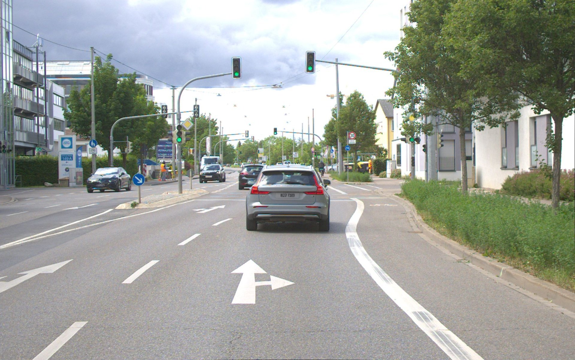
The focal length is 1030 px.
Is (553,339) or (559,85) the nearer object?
(553,339)

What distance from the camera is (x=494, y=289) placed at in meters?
12.7

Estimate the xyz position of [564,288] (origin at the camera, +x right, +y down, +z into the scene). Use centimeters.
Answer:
(318, 127, 1169)

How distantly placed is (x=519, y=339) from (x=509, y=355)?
0.78 m

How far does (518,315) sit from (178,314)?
3450mm

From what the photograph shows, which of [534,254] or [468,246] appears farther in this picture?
[468,246]

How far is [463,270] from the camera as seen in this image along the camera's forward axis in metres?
14.8

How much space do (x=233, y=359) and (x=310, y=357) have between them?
2.02 ft

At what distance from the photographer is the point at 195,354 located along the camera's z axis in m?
8.25

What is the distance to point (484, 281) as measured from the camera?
13.5 m

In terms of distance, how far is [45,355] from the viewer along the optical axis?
811 centimetres

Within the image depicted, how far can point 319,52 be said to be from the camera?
1853 inches

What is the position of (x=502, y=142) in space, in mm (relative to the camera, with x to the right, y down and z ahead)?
(11318, -1782, 53510)

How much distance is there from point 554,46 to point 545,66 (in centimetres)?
214

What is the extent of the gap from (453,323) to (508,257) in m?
5.56

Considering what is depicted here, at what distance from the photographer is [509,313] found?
35.1ft

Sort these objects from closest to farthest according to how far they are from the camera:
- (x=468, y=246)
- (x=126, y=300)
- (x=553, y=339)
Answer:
(x=553, y=339) < (x=126, y=300) < (x=468, y=246)

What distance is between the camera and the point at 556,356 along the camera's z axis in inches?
326

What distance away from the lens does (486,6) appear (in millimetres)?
16955

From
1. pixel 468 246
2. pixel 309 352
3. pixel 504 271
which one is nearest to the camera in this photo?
pixel 309 352

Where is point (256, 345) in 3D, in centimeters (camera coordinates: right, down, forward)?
(-25, 141, 866)

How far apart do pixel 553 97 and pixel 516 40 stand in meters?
1.13

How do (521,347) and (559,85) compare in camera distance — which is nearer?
(521,347)
